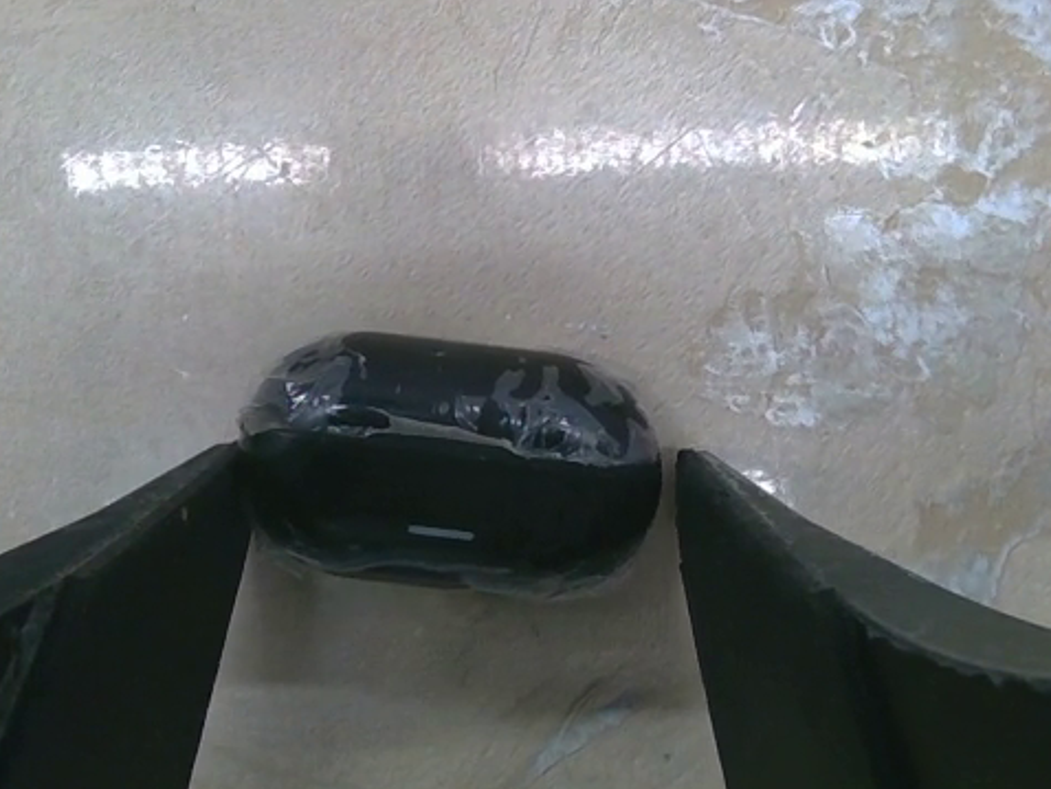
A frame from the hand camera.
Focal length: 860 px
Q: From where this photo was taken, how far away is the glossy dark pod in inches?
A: 5.1 inches
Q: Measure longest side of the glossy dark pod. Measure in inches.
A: 2.6 inches
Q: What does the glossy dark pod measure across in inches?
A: 1.5 inches
